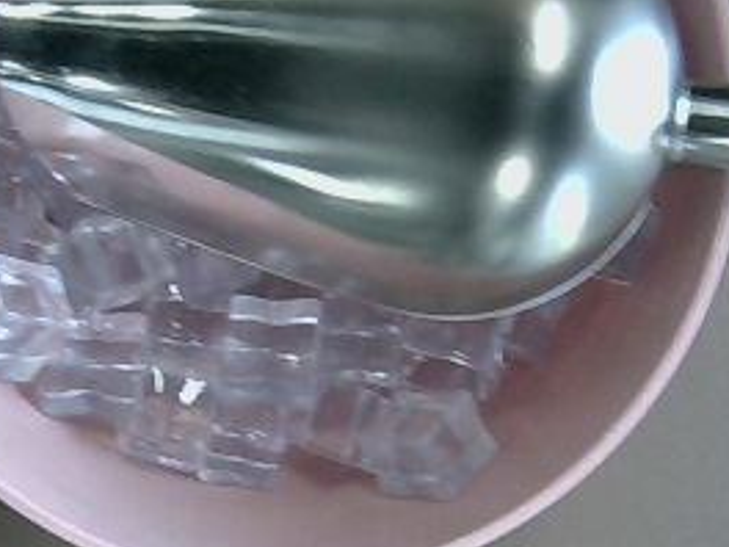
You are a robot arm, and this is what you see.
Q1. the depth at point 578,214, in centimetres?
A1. Close to 27.7 cm.

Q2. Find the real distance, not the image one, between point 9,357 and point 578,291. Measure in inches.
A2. My estimate is 5.7 in.

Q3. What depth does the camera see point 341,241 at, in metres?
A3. Point 341,241 sits about 0.287 m away.

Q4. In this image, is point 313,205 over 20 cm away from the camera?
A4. yes

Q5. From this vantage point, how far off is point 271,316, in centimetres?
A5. I'd say 31.6 cm.

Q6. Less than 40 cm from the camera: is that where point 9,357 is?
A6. yes

